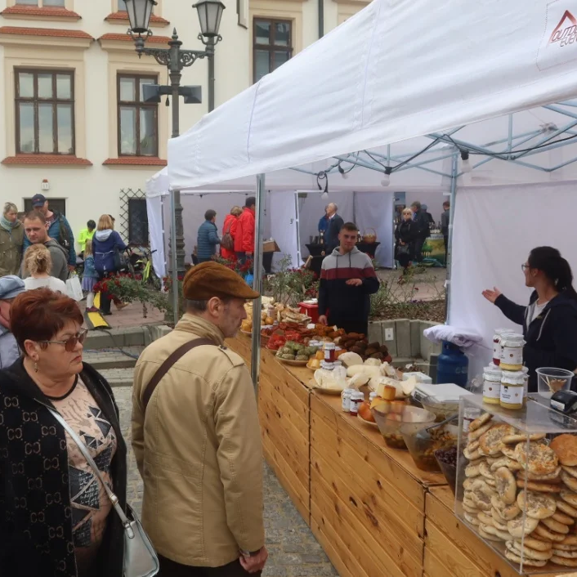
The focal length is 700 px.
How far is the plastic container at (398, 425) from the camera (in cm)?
307.8
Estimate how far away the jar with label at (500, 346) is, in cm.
257.9
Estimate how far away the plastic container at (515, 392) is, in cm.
233.4
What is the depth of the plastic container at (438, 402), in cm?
316.4
